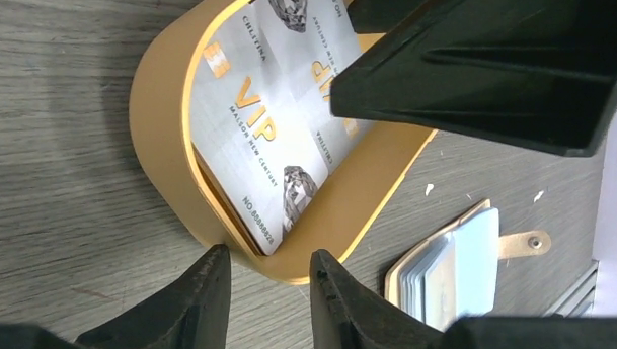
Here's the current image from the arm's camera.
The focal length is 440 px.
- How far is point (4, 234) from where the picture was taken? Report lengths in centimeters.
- The depth is 12.2 centimeters.
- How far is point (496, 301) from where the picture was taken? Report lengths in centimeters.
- The depth is 42.2 centimeters.
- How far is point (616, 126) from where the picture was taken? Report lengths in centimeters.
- The depth is 67.4 centimeters.
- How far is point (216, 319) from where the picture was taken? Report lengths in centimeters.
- The depth is 10.3 centimeters.
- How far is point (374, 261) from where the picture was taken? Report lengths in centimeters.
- The depth is 26.5 centimeters.
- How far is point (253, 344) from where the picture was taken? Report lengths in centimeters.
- The depth is 20.0 centimeters.
